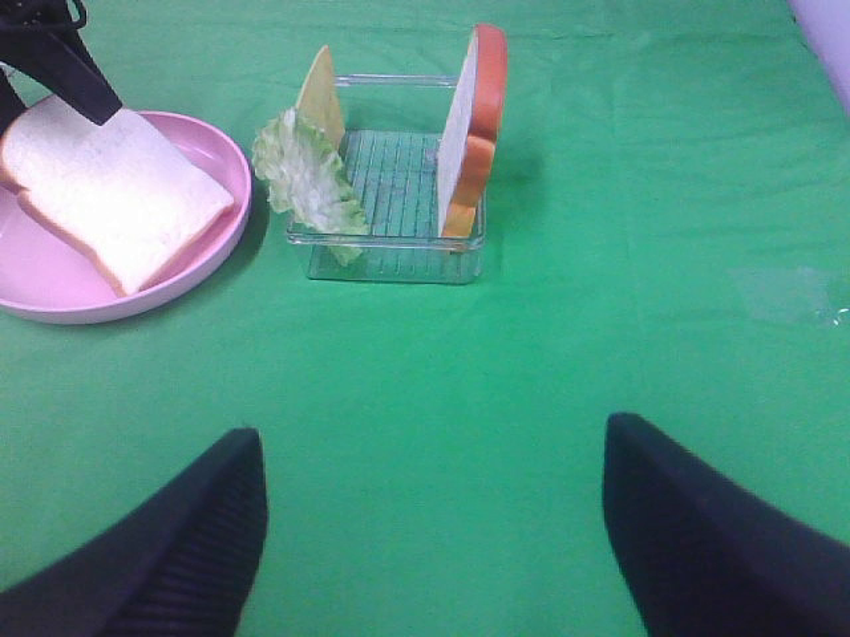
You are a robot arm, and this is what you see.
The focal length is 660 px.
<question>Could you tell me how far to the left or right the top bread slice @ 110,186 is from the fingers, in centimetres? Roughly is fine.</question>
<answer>From here, 21cm to the left.</answer>
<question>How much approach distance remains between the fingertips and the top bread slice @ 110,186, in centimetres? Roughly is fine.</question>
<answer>The top bread slice @ 110,186 is 37cm ahead.</answer>
